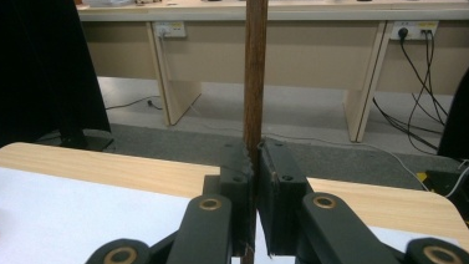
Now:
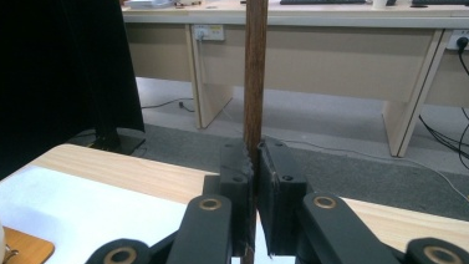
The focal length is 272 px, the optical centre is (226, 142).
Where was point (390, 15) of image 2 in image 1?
[339, 9]
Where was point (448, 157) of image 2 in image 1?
[400, 139]
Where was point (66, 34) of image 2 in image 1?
[19, 34]
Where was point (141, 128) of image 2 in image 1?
[107, 129]
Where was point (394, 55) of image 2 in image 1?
[346, 46]
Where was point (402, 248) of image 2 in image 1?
hidden
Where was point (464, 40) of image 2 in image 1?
[404, 31]
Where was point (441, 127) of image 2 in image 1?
[394, 112]
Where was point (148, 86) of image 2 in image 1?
[112, 86]
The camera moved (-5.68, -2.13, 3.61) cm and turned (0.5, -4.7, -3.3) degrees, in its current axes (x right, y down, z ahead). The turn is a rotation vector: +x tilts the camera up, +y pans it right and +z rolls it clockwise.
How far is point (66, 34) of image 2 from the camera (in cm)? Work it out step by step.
Match in image 1: (19, 34)
Lens distortion: small
Corrected for the turn = (19, 34) rotated by (-0.5, 4.7, 3.3) degrees = (59, 32)
Parallax in x = 59 - 66 = -7 px, too small to triangulate
Depth ≈ 123.2 cm
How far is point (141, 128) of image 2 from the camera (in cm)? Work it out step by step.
Match in image 1: (107, 129)
Lens distortion: small
Corrected for the turn = (107, 129) rotated by (-0.5, 4.7, 3.3) degrees = (134, 126)
Parallax in x = 134 - 141 = -7 px, too small to triangulate
Depth ≈ 156.2 cm
